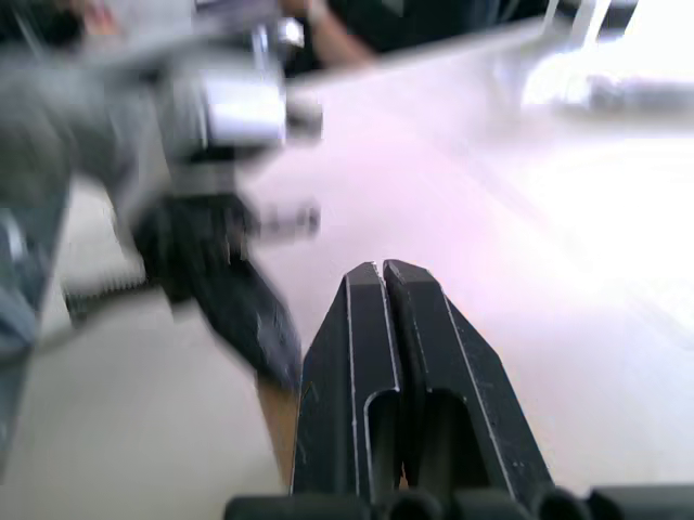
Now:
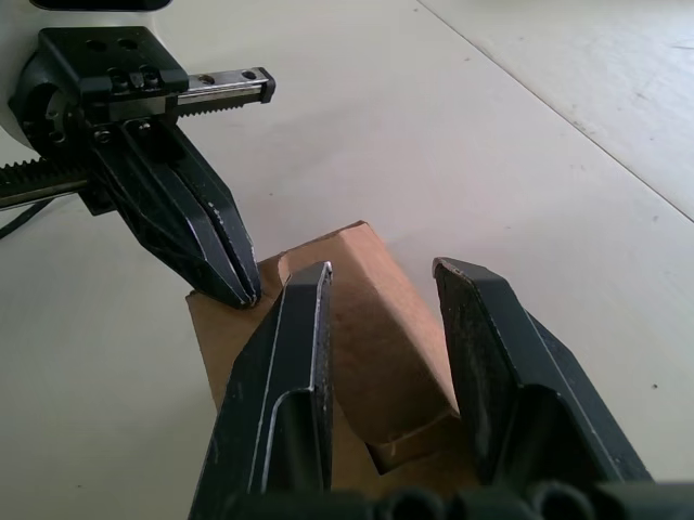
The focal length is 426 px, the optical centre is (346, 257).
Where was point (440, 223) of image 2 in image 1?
hidden
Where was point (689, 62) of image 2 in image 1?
[668, 192]
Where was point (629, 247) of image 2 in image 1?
[624, 353]
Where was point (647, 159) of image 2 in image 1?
[637, 275]
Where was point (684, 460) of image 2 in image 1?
out of view
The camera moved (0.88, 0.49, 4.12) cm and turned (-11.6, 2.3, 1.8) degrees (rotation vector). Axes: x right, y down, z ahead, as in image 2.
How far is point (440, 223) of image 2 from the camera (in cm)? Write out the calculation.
Same point in image 1: hidden, so can't triangulate
Estimated depth ≈ 21.8 cm
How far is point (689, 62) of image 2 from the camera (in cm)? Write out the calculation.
Same point in image 1: (668, 192)
Lens distortion: too large to triangulate
Estimated depth ≈ 27.0 cm
